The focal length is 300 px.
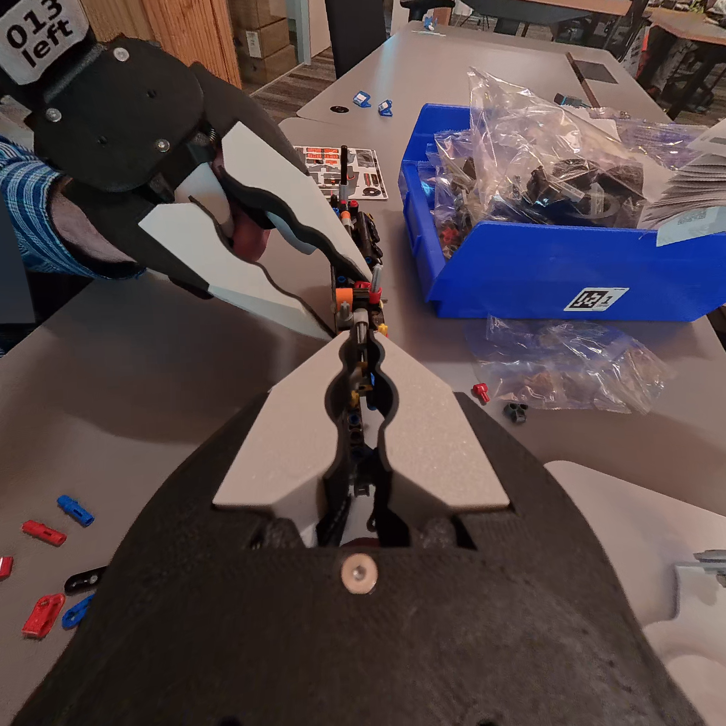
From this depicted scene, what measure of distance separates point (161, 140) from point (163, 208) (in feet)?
0.10

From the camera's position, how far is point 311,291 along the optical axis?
291 millimetres

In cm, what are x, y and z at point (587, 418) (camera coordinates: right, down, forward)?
(17.3, 4.3, 23.5)

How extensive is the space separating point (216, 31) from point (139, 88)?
556 mm

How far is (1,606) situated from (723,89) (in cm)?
635.9

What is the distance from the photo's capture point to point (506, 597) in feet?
0.15

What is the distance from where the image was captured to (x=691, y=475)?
0.706ft

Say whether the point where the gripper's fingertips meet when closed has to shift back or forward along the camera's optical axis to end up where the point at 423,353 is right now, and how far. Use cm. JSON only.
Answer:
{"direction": "forward", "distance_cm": 10.8}

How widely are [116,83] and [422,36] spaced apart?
137.8 cm

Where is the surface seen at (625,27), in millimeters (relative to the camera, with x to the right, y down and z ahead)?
(2213, -2832, 2571)

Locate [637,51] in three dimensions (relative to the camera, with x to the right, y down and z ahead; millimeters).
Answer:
(2868, -3247, 3180)

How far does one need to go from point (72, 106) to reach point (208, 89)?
2.24 inches

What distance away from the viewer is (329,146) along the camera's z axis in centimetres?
47.4

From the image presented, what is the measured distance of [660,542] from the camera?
7.33 inches

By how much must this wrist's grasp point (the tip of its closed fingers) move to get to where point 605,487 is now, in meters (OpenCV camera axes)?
(0.161, 0.098, 0.051)

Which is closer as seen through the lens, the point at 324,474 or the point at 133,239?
the point at 324,474

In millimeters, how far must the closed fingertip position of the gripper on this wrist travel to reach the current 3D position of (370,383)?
27

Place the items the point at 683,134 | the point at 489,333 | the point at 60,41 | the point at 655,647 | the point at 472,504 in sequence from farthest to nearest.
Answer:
the point at 683,134 > the point at 489,333 > the point at 655,647 > the point at 60,41 > the point at 472,504

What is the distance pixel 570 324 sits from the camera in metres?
0.29

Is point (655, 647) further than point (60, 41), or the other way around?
point (655, 647)

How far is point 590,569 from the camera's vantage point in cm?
5.4

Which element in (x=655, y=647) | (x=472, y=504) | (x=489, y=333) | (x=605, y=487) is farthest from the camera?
(x=489, y=333)

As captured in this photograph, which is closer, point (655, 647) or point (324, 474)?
point (324, 474)

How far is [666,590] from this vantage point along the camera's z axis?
0.17 m

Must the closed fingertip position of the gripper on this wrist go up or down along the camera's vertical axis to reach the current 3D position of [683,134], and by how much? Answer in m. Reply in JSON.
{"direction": "up", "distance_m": 0.202}

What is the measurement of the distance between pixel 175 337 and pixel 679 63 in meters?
5.33

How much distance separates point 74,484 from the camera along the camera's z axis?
182mm
